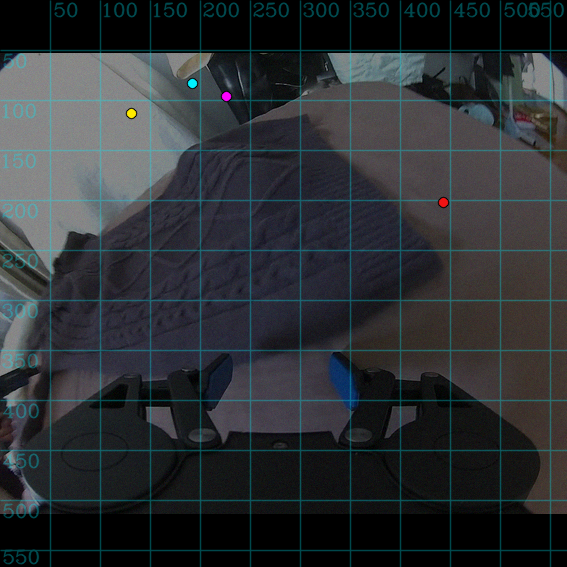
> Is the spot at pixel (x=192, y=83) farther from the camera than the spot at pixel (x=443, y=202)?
Yes.
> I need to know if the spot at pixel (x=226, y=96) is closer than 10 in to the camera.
No.
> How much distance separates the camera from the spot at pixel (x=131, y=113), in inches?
~22.5 in.
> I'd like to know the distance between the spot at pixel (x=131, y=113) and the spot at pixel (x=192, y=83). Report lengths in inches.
~10.3 in.
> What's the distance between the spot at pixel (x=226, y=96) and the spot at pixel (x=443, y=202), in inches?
~31.3 in.
